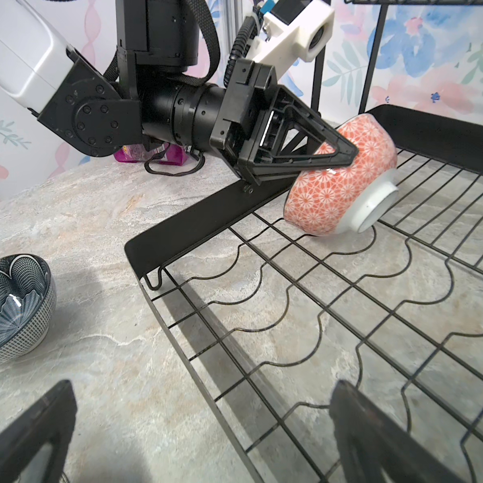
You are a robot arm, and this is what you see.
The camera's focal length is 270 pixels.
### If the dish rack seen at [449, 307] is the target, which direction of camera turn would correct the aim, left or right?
Right.

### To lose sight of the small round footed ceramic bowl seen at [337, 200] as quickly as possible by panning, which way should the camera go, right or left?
Left.

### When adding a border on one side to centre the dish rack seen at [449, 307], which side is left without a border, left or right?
Left.

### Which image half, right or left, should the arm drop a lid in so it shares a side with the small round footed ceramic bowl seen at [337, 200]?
Right.

